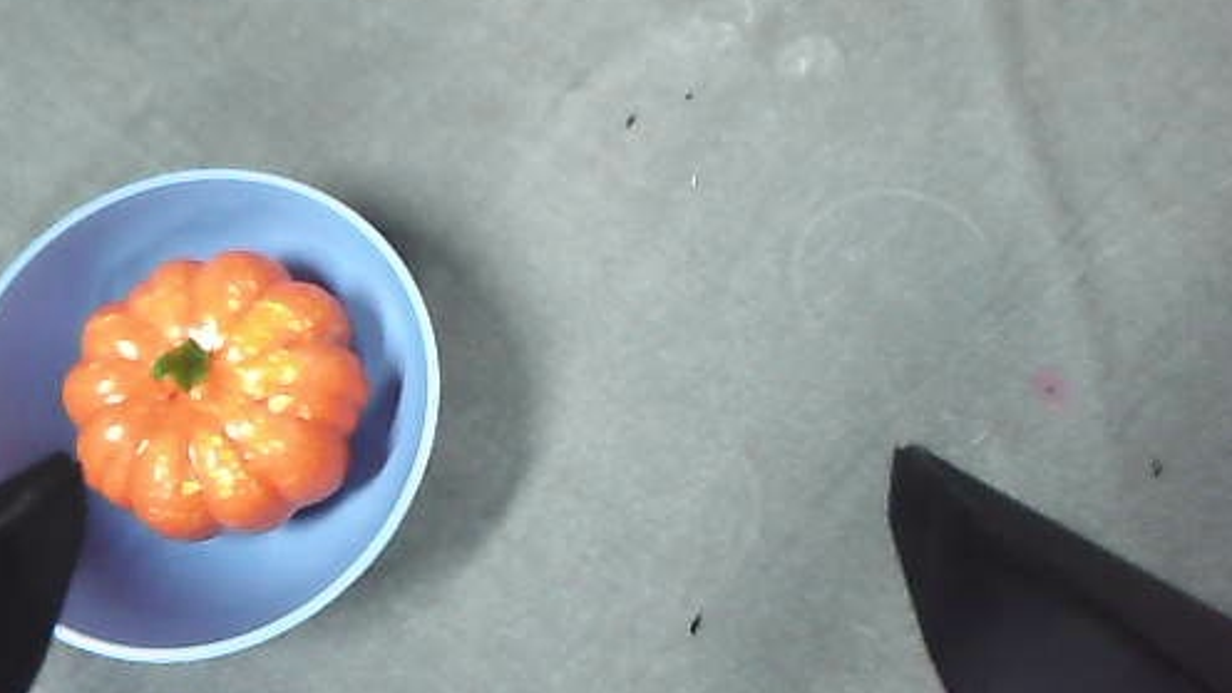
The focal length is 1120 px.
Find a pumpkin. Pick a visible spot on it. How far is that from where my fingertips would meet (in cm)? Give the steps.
Where the fingertips would meet: pixel (495, 486), depth ≈ 12.3 cm
Pumpkin: pixel (214, 388), depth ≈ 30.2 cm
Forward = object depth − fingertip depth = 30.2 − 12.3 = 17.9 cm
Right of the fingertips ≈ -7.4 cm
Down from the fingertips ≈ 1.7 cm
Distance = √(forward² + right² + down²) = √(17.9² + (-7.4)² + 1.7²) = 19.4 cm
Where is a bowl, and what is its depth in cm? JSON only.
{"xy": [155, 599], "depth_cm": 30.7}
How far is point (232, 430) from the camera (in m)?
0.298
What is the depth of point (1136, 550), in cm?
32.8
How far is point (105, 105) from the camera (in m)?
0.404
